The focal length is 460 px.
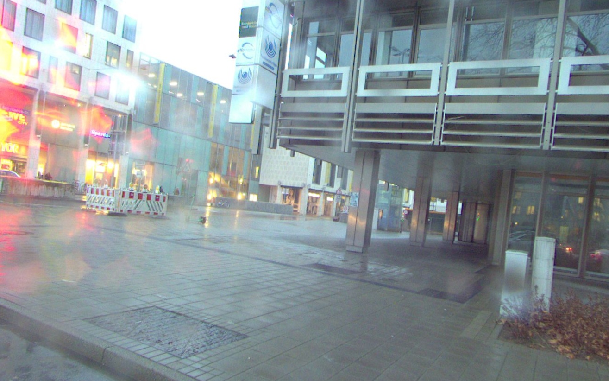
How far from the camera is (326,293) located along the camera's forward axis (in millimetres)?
7409

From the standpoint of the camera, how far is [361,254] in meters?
13.8

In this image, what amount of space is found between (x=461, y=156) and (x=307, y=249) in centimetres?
517

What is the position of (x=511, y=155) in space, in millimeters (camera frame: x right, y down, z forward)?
(5430, -875, 12019)

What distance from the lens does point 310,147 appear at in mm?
15102

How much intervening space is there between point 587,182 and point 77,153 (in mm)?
51325

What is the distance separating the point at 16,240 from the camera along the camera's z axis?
9.40 meters

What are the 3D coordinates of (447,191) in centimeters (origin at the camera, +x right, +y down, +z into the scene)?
(923, 8, 2947)

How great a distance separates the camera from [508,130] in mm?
11976

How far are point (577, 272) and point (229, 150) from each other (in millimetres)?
63231

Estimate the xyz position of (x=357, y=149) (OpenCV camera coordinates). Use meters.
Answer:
(1.66, -1.21, 14.40)

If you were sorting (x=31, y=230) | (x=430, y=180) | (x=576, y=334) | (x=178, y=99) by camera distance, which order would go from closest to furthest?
(x=576, y=334)
(x=31, y=230)
(x=430, y=180)
(x=178, y=99)

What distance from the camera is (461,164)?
583 inches

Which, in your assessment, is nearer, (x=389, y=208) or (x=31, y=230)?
(x=31, y=230)

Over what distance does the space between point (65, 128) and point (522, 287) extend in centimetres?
4957

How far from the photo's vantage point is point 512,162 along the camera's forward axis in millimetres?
13328

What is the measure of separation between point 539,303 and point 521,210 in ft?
50.1

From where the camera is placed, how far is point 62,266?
7297mm

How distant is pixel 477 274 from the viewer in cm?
1201

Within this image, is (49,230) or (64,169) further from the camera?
(64,169)

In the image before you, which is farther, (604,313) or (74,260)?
(74,260)

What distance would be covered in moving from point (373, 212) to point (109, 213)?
12496 mm

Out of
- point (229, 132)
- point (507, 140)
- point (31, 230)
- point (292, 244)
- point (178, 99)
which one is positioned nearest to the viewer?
point (31, 230)
